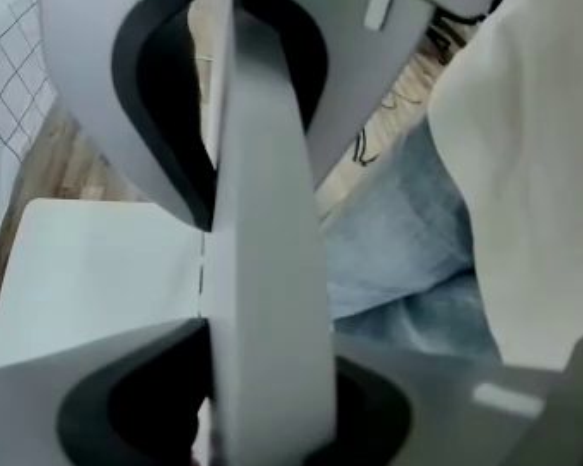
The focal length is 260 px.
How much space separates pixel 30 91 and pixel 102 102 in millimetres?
505

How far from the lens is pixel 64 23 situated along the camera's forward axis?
0.031 m

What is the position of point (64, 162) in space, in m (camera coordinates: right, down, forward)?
(-0.927, -0.270, 0.778)

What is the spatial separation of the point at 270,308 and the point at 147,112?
0.058 m

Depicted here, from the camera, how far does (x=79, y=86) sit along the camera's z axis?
0.044 m

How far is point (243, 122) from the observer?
6.9 centimetres

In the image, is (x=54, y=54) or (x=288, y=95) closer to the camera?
(x=54, y=54)

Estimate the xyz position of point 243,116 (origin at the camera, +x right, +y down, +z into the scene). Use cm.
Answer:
(-1.3, -3.4, 7.0)

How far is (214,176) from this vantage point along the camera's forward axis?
93 millimetres

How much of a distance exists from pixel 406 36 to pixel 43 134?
1.402m

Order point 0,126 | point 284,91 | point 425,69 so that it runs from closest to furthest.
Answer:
point 284,91, point 0,126, point 425,69

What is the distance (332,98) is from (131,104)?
5.3 cm

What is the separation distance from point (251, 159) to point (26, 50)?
0.548 metres

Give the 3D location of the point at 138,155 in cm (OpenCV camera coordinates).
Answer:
(-4.5, -2.3, 6.6)

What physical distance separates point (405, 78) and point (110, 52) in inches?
79.01

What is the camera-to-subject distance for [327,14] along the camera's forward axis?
0.046 m

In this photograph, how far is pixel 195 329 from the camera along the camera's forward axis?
9.9 cm

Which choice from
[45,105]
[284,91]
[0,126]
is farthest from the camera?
[45,105]

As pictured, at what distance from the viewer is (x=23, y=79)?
23.9 centimetres

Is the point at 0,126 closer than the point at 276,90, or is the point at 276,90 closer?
the point at 276,90

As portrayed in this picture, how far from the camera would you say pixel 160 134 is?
62 millimetres

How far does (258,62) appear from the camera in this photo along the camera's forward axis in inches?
3.12
